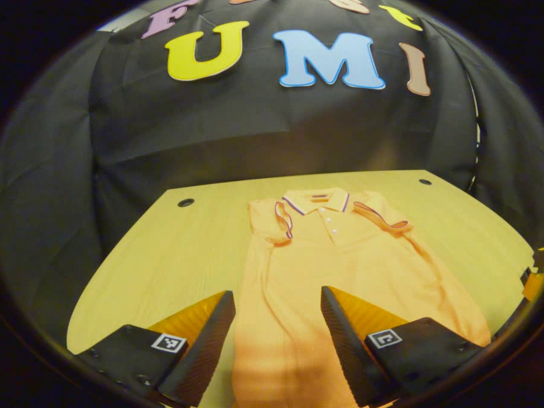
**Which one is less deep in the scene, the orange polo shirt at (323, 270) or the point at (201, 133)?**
the orange polo shirt at (323, 270)

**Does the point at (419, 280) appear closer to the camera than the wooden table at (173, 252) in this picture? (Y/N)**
Y

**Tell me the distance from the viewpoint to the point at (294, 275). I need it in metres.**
approx. 0.291 metres

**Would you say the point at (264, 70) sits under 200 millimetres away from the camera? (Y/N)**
N

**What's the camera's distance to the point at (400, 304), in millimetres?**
approx. 197 millimetres

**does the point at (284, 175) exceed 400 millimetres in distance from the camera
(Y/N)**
Y

